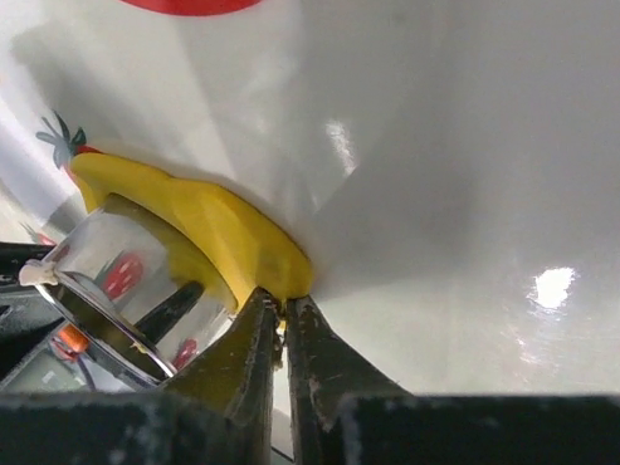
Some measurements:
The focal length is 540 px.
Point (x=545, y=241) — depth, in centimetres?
Somewhere near 8 centimetres.

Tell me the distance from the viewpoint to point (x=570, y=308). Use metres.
Looks like 0.09 metres.

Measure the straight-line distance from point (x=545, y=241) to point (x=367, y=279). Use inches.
Estimated: 2 inches.

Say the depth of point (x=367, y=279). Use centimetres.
The camera is 12 centimetres from point (x=367, y=279).

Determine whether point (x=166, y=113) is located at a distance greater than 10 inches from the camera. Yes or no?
no

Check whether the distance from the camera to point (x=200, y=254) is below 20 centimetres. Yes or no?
yes

